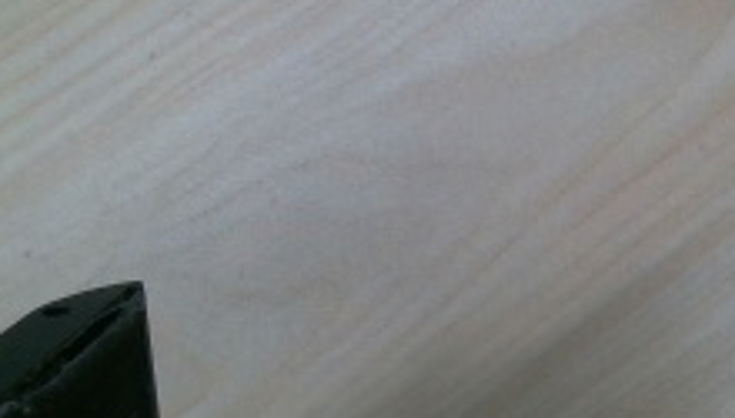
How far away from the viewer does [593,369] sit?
0.427 ft

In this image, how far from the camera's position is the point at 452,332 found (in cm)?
13.6

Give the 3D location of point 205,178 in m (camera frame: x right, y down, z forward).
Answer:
(-0.032, -0.006, 0.149)

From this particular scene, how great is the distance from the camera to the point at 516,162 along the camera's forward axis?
0.456 ft

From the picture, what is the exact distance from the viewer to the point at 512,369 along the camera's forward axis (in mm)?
133

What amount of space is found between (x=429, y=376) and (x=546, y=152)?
0.159ft

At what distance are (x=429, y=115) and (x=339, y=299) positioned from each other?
4.0cm

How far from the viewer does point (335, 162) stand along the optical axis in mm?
145

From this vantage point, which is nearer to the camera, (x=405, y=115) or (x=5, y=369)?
(x=5, y=369)

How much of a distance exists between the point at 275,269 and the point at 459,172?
1.59 inches

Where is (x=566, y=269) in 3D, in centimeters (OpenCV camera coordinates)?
(3.8, 1.1, 13.4)

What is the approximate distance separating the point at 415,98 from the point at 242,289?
0.165 feet

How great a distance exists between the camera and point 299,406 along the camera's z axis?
5.46 inches

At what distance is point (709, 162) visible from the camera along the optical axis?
0.434 ft

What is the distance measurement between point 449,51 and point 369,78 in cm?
1.7

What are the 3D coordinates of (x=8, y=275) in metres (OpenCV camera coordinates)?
(-0.072, 0.014, 0.153)

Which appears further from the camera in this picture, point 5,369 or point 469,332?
point 469,332

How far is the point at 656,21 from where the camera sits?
13.8 cm

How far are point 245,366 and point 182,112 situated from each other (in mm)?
53

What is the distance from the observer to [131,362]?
0.087 metres

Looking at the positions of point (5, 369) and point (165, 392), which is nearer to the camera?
point (5, 369)
